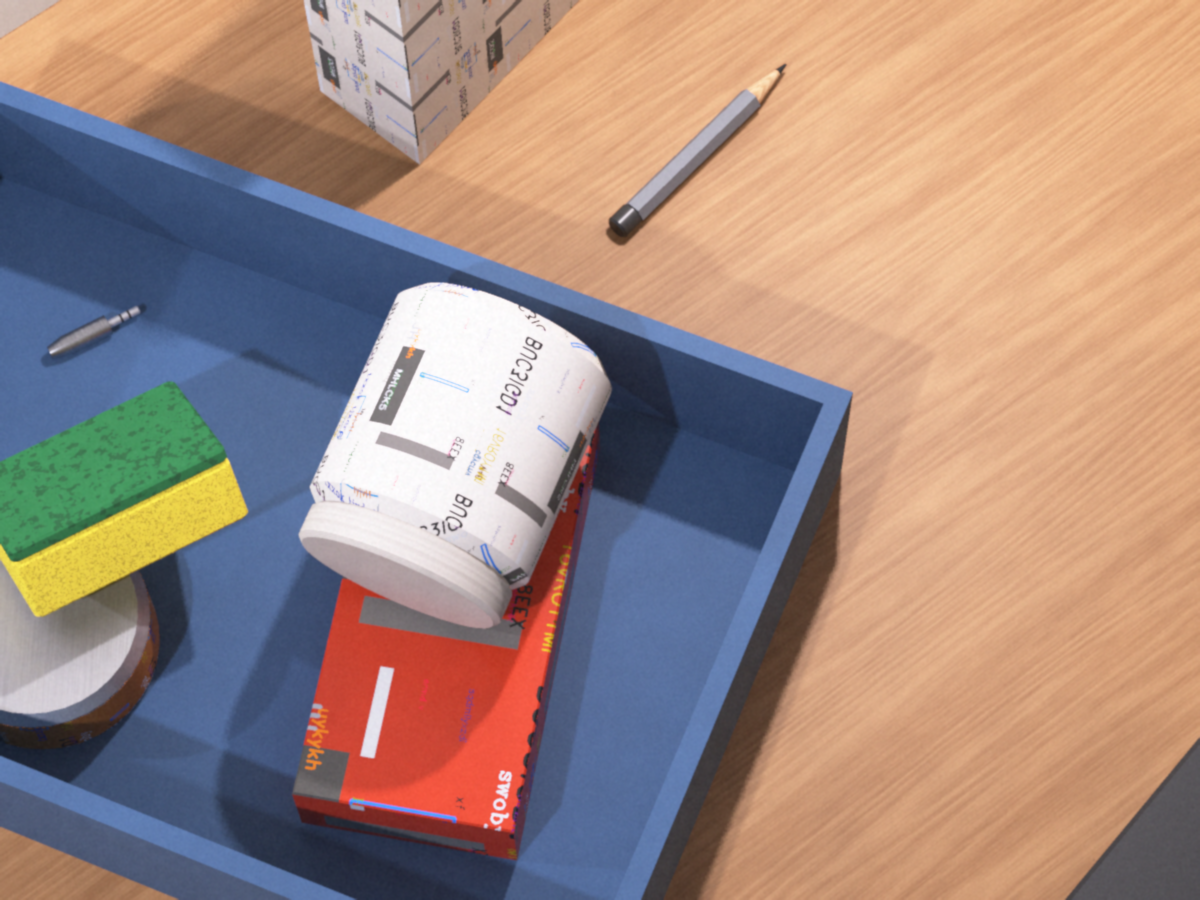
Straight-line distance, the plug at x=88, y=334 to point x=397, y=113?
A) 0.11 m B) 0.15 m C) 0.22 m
B
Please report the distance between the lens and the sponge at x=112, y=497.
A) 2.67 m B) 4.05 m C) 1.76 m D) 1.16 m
D
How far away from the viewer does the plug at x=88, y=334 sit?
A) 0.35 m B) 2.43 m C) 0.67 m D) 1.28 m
D
